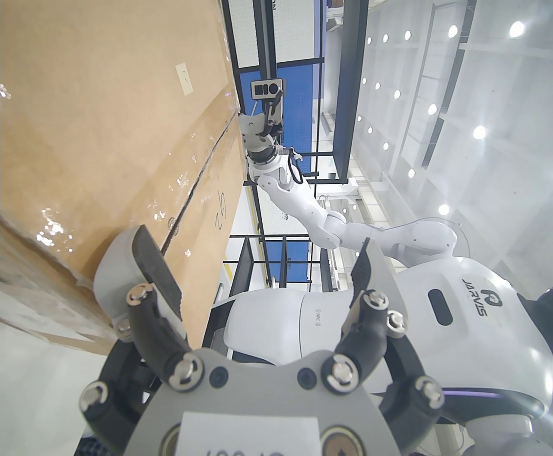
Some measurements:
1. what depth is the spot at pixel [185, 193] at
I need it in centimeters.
16.0
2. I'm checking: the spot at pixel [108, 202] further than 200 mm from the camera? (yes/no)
no
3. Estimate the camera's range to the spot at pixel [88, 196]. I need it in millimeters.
79
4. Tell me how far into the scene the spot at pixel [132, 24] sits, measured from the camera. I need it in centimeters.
9.6
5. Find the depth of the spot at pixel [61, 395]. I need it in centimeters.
20.7
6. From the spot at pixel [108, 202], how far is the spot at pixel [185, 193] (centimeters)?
7.4
